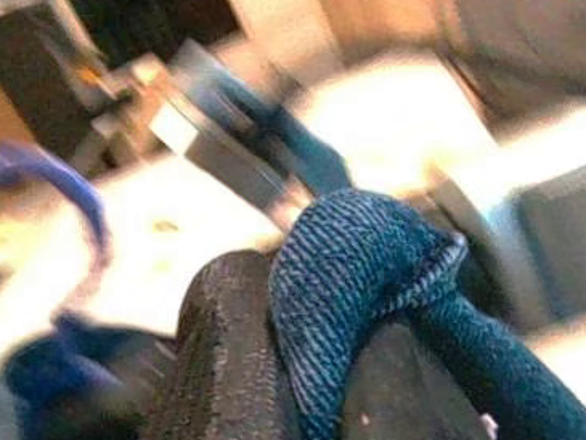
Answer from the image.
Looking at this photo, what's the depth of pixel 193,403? 0.063 m
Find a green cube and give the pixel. I can't tell, because I don't see any green cube.
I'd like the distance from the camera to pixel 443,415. 0.063 m
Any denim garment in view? yes
